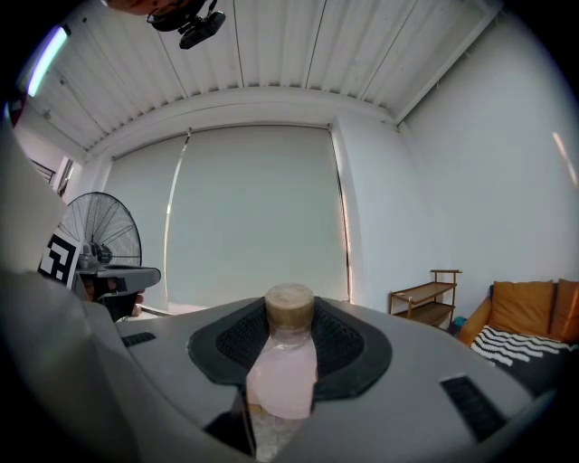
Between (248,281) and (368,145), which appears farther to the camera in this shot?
(368,145)

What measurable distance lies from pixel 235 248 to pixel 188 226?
0.524 metres

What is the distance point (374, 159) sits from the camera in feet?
3.962

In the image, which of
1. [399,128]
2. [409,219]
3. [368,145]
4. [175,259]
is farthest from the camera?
[399,128]

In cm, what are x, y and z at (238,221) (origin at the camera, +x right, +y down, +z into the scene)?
(-46.6, -7.7, 117.1)

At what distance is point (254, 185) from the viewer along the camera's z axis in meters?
1.242

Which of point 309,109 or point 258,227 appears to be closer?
point 258,227

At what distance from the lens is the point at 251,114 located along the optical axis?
4.201 ft

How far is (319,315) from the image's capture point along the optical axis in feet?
0.295

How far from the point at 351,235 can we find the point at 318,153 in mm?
961

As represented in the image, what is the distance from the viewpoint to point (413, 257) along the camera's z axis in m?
1.073

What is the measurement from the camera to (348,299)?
1156 millimetres

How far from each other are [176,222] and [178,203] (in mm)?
197

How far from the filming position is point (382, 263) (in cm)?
102.4

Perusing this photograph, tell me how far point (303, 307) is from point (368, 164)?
152.2 cm

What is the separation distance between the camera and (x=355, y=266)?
1119 millimetres

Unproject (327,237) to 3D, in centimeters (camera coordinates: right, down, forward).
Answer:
(34.8, 7.1, 123.7)

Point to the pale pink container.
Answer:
[282, 367]
